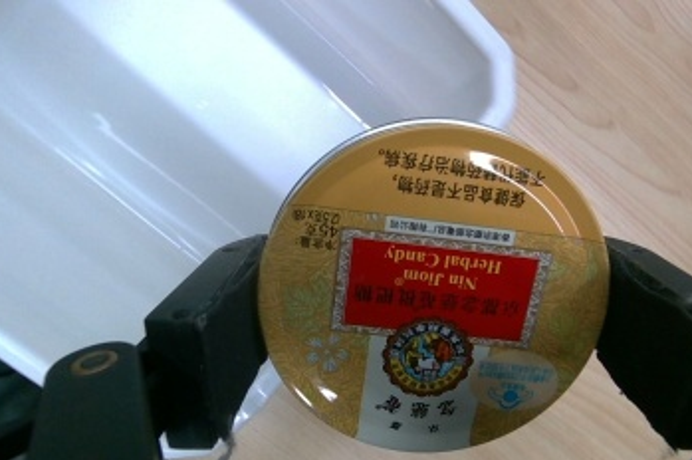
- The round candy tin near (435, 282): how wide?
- 6.8 centimetres
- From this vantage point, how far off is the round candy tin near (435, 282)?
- 8.2 centimetres
